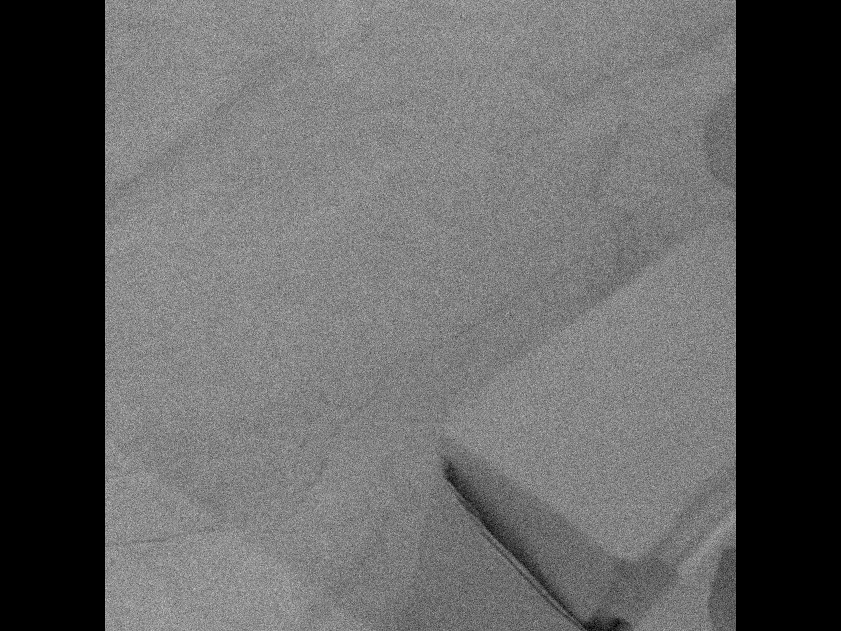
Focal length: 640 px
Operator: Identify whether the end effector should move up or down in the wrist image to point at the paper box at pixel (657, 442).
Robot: up
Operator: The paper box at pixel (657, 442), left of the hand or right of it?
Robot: right
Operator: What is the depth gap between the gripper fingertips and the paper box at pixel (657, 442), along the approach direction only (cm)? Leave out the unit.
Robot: 1.3
